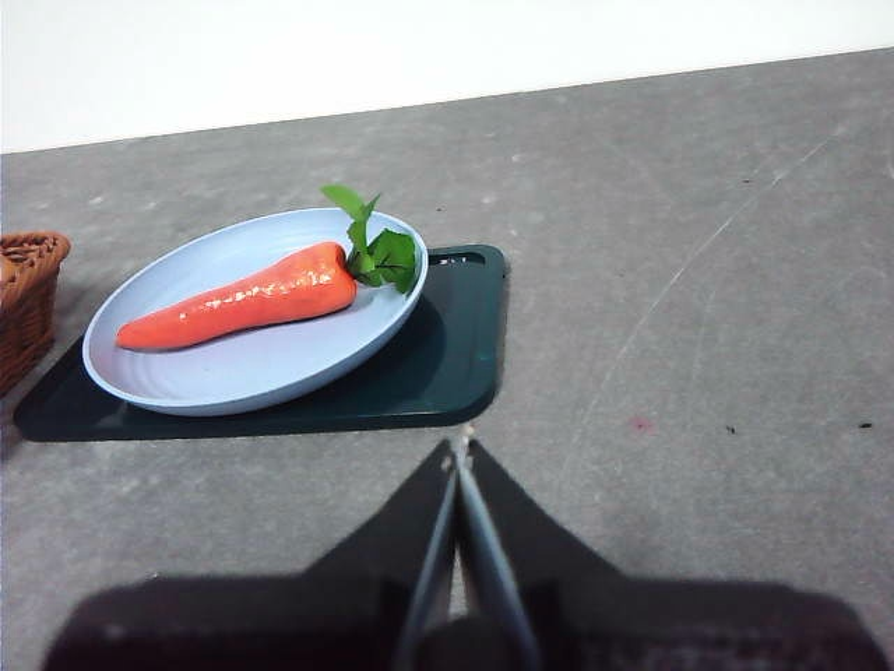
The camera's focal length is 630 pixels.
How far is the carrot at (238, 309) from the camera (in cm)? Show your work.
Real span ≈ 12.9 cm
Opposite edges: (133, 348), (345, 270)
Span in pixels = √((345 − 133)² + (348 − 270)²) = 226 px
Depth = focal length × real span ÷ span in pixels = 630 × 12.9 ÷ 226 = 36.0 cm
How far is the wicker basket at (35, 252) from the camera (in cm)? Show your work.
Real span ≈ 8.5 cm
Opposite edges: (34, 232), (34, 365)
Span in pixels = 365 − 232 = 133 px
Depth = focal length × real span ÷ span in pixels = 630 × 8.5 ÷ 133 = 40.3 cm
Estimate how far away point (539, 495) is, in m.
0.258
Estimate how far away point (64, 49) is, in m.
0.737
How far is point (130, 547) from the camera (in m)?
0.270
